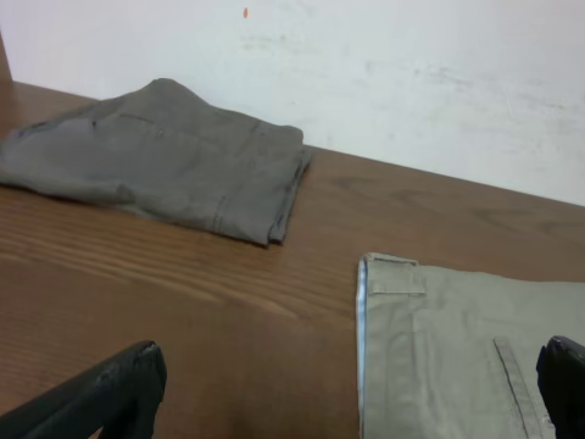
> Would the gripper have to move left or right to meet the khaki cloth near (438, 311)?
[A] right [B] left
A
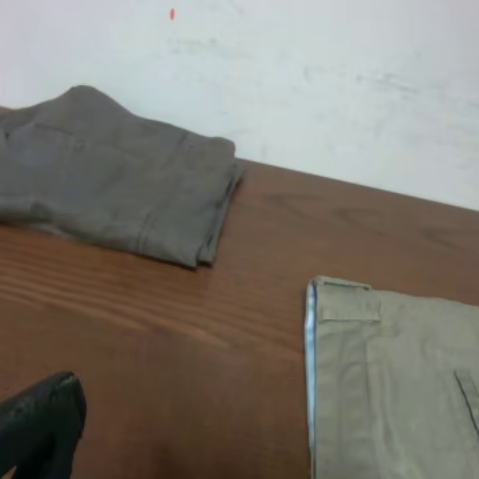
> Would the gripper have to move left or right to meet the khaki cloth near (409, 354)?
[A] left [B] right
B
